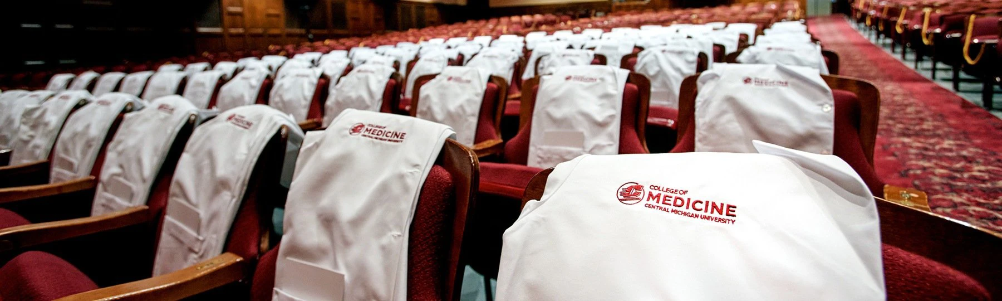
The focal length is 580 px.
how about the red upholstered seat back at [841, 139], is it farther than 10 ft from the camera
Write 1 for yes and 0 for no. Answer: 0
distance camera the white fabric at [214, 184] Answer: Depth: 4.9 ft.
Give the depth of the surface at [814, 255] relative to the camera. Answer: Looks like 2.5 ft.
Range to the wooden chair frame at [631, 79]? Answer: Maybe 7.0 ft.
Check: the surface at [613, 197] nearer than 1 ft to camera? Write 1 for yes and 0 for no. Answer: 0
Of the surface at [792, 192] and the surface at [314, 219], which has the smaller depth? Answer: The surface at [792, 192] is nearer.
